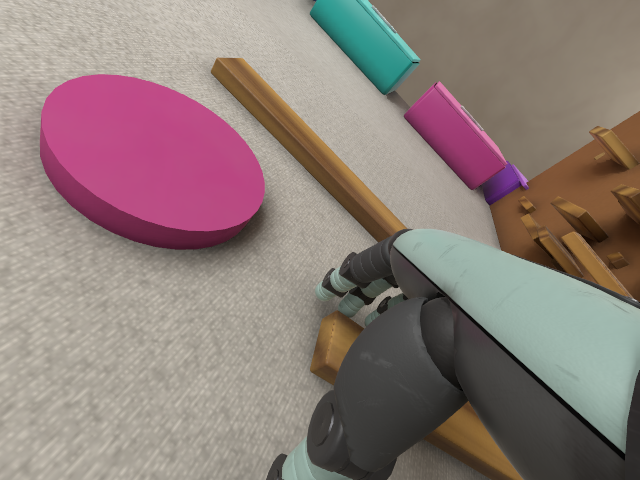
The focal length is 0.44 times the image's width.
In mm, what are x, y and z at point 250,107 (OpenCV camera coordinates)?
(-71, -134, 297)

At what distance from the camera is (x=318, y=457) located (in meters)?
0.08

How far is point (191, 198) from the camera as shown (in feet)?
0.56

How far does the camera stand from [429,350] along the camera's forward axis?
2.77 inches

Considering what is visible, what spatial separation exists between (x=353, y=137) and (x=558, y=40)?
2.42 m

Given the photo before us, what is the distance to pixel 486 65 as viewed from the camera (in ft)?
6.97

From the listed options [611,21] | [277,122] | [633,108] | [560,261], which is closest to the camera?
[277,122]

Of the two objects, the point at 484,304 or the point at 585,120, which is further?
the point at 585,120

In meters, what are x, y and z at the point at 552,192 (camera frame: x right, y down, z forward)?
(0.525, -0.107, 0.662)

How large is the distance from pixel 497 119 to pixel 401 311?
273.1 cm

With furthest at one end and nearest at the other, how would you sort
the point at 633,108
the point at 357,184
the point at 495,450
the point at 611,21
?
1. the point at 633,108
2. the point at 611,21
3. the point at 357,184
4. the point at 495,450

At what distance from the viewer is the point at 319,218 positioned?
0.28 meters

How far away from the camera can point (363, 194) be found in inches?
12.66

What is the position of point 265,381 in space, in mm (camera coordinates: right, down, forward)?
(-30, 77, 159)

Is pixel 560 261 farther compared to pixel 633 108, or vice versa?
pixel 633 108

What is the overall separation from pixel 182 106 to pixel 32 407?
0.615 ft

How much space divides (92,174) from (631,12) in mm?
2892

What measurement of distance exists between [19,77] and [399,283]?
0.23 metres

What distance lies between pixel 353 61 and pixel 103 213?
779 millimetres

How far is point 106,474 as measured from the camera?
10.5 centimetres

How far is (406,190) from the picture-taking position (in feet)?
1.55

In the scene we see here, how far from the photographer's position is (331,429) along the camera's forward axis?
84 mm

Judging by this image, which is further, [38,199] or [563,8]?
[563,8]
